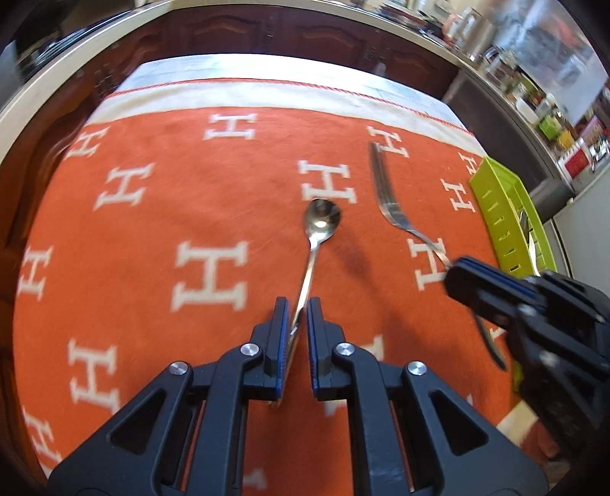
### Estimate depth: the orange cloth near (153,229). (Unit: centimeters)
14.2 cm

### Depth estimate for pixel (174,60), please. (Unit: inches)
10.9 in

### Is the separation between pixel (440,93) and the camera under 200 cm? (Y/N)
Y

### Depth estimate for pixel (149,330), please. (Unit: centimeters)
11.3 cm

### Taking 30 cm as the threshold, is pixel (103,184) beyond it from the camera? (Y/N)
N

